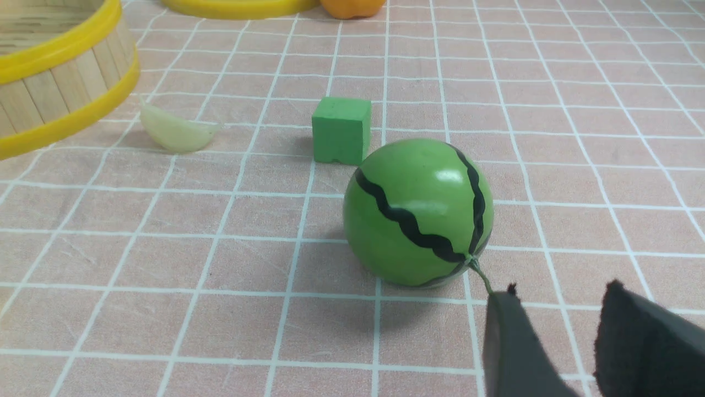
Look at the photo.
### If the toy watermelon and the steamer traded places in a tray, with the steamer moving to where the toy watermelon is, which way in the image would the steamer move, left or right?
right

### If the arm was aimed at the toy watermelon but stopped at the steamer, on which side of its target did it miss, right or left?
left

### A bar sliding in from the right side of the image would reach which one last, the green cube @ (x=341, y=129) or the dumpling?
the dumpling

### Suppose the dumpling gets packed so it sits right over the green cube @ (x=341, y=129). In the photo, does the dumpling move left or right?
right

